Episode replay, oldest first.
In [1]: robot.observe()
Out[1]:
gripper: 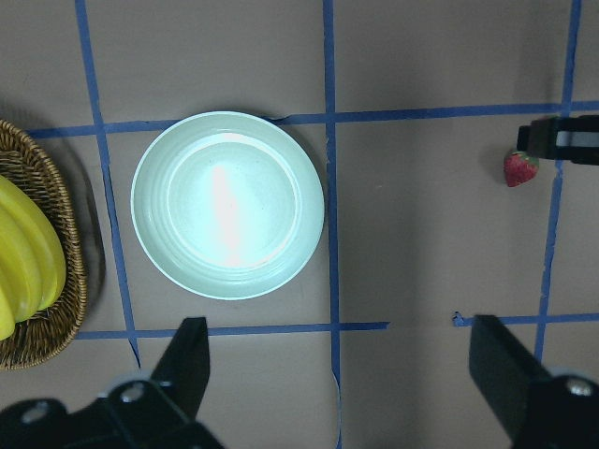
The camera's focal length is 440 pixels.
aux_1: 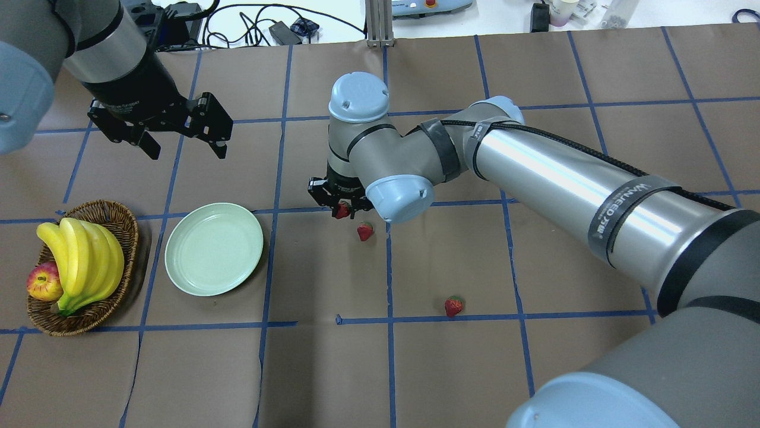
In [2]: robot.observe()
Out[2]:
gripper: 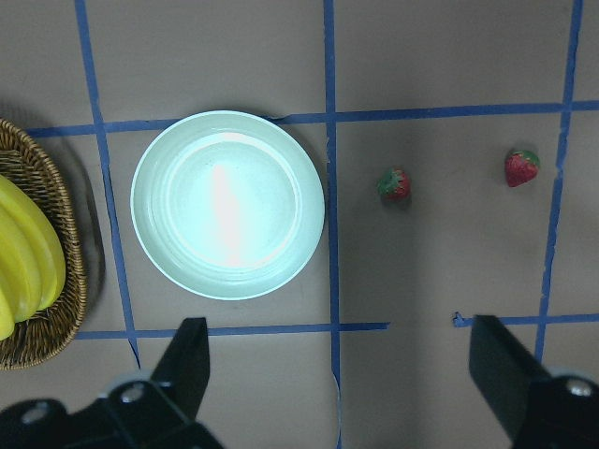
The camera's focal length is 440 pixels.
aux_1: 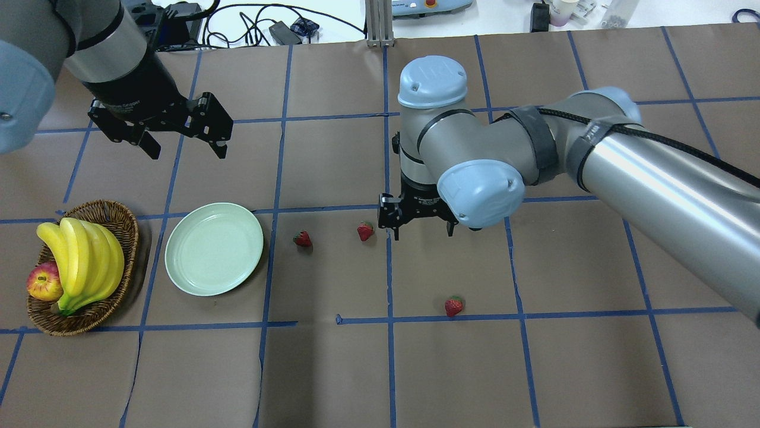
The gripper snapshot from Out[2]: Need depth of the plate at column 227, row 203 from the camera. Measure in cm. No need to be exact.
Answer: approximately 46 cm
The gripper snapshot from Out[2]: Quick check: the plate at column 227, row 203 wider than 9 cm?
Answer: yes
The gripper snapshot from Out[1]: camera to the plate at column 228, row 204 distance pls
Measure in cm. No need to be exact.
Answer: approximately 46 cm
